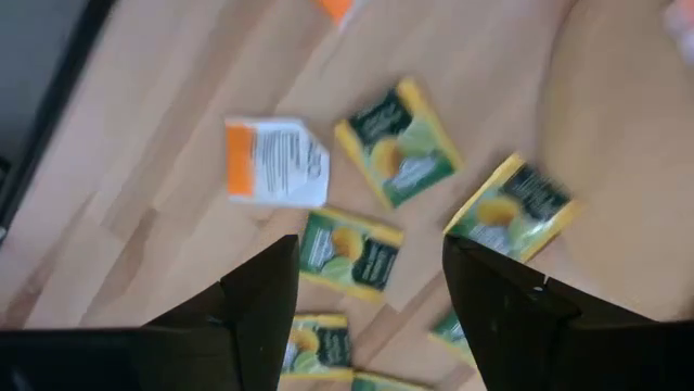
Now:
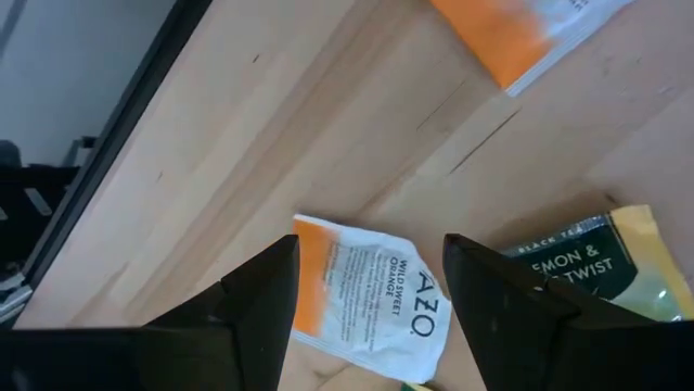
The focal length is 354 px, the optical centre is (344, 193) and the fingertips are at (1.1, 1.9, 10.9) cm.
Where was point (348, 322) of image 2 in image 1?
[271, 179]
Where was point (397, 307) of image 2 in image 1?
[298, 164]
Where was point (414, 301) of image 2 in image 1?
[307, 158]
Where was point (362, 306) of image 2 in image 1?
[277, 168]
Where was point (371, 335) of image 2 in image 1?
[285, 184]
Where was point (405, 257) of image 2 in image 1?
[298, 132]
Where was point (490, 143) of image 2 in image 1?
[336, 56]
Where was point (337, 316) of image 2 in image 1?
[263, 177]
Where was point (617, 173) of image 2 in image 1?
[401, 63]
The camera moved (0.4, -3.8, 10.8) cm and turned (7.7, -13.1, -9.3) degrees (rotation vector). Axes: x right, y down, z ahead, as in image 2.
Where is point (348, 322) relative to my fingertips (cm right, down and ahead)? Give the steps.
In image 1: (271, 179)
Lens distortion: small
Without the rotation = (271, 179) rotated by (-7.7, 13.1, 9.3) degrees = (352, 222)
Shift in y = 222 - 322 = -100 px
Pixels from centre = 222 - 193 = 29 px
Depth = (focal length · move down - pixels from centre · move ahead) / shift = (354 · (-3.8) - 29 · 10.8) / (-100) = (-1345.2 - 313.2) / (-100) = -1658.4 / (-100) = 16.6 cm
Right of the camera = (x - centre x) · depth / focal length = (348 - 344) · 16.6 / 354 = 0.2 cm
Down from the camera = (y - centre y) · depth / focal length = (322 - 193) · 16.6 / 354 = 6.0 cm
From the fingertips = (right, down, depth) - fingertips = (0.2, 6.0, 16.6) - (1.1, 1.9, 10.9) = (-0.9, 4.1, 5.7) cm
Between the fingers? no
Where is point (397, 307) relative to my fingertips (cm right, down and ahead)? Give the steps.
In image 1: (298, 164)
Lens distortion: small
Without the rotation = (298, 164) rotated by (-7.7, 13.1, 9.3) degrees = (380, 211)
Shift in y = 211 - 307 = -96 px
Pixels from centre = 211 - 193 = 18 px
Depth = (focal length · move down - pixels from centre · move ahead) / shift = (354 · (-3.8) - 18 · 10.8) / (-96) = (-1345.2 - 194.4) / (-96) = -1539.6 / (-96) = 16.0 cm
Right of the camera = (x - centre x) · depth / focal length = (397 - 344) · 16.0 / 354 = 2.4 cm
Down from the camera = (y - centre y) · depth / focal length = (307 - 193) · 16.0 / 354 = 5.2 cm
From the fingertips = (right, down, depth) - fingertips = (2.4, 5.2, 16.0) - (1.1, 1.9, 10.9) = (1.3, 3.3, 5.1) cm
Between the fingers? no
